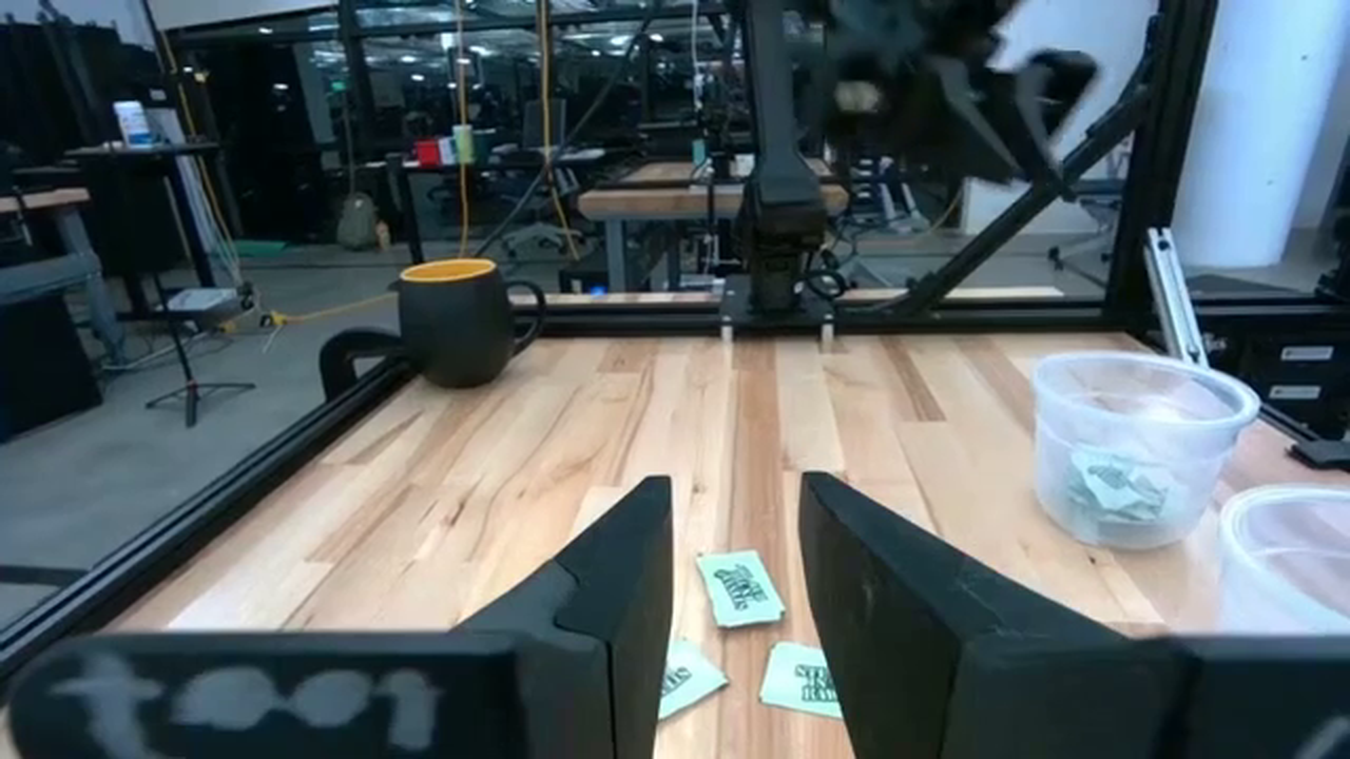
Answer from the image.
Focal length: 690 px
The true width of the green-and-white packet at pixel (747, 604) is 34 millimeters.
